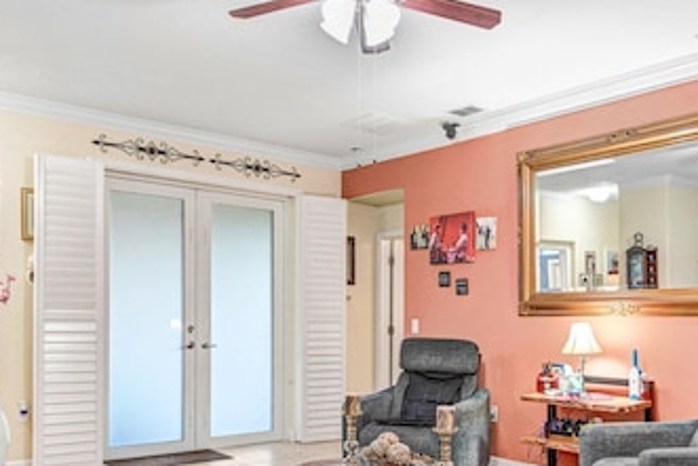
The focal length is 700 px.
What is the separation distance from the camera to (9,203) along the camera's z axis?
5.21 m

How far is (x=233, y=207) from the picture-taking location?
248 inches

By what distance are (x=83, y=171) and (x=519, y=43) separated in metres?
3.25

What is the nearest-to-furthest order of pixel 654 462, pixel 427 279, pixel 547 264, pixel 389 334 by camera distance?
1. pixel 654 462
2. pixel 547 264
3. pixel 427 279
4. pixel 389 334

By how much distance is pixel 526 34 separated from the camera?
3730mm

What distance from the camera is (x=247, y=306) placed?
20.6 ft

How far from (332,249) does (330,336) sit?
793 mm

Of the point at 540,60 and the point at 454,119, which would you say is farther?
the point at 454,119

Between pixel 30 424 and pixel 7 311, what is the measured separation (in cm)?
81

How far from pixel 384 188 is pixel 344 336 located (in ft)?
4.64

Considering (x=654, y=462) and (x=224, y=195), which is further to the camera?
(x=224, y=195)

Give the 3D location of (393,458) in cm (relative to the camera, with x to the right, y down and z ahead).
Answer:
(18, 89, 266)

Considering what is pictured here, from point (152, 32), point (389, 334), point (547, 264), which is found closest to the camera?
point (152, 32)

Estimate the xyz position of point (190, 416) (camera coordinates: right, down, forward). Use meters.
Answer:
(-1.29, 1.53, 5.86)

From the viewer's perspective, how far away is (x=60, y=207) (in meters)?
5.24

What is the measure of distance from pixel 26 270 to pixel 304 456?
8.02 feet

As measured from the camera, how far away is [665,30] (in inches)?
140

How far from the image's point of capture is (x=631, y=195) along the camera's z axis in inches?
165

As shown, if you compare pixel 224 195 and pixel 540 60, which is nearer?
pixel 540 60

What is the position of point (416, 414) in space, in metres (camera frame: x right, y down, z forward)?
(0.48, 1.27, 4.75)

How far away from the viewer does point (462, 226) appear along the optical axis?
542 centimetres

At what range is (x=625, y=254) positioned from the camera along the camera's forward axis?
13.8 feet

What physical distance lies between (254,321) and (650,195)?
361cm
